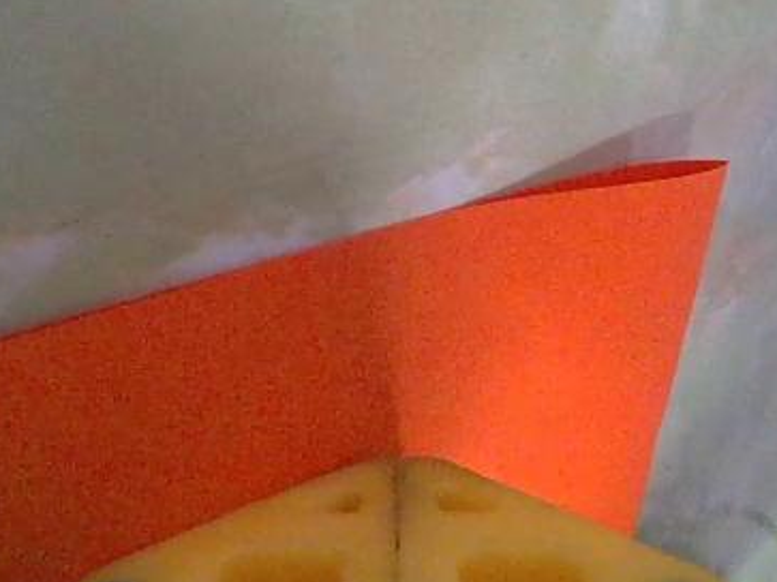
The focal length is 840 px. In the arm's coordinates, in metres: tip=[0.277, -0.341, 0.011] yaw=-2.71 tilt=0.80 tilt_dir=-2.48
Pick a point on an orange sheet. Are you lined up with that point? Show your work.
Orange sheet: pixel (499, 337)
Going straight down, the gripper lands at: (397, 450)
Offset right in the image ≈ 0.014 m
Offset up in the image ≈ 0.010 m
Image right, in the arm's axes = (cos(yaw), sin(yaw)) = (cos(-2.71), sin(-2.71)) = (-0.908, -0.418)
Image up, in the arm's axes = (-sin(yaw), cos(yaw)) = (0.418, -0.908)
Move = offset right * image right + offset up * image up = 0.014 * (-0.908, -0.418) + 0.010 * (0.418, -0.908) = (-0.009, -0.015) m
New position = tip + move = (0.277, -0.341) + (-0.009, -0.015) = (0.268, -0.356) m
Distance to move = sqrt((-0.009)^2 + (-0.015)^2) = 0.017 m
Lined up (within 0.02 m)? 0.017 < 0.02, so yes
